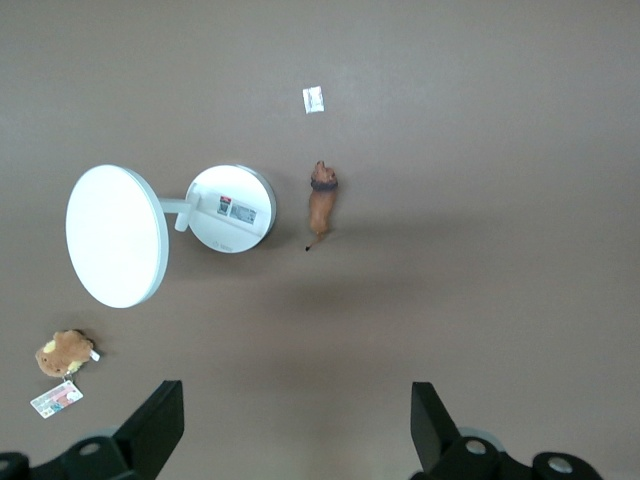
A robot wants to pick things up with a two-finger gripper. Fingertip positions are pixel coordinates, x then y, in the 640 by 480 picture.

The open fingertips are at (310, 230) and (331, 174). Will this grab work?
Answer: No

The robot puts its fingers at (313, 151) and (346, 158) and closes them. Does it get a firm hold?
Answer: No

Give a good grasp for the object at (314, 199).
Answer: [[298, 193], [346, 203]]

